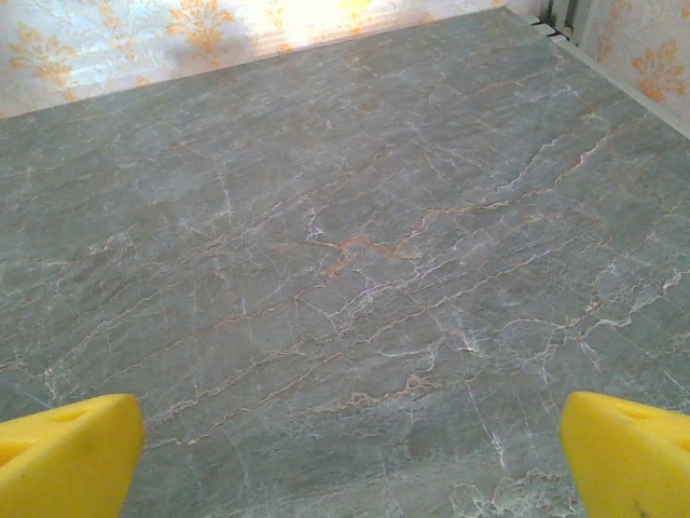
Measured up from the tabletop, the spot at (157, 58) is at 0.6 inches.
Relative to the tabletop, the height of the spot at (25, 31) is 2.2 inches.
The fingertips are 2.6 inches off the tabletop.
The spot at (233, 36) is 0.8 inches above the tabletop.
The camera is 6.3 inches above the tabletop.
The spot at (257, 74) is 0.0 inches above the tabletop.
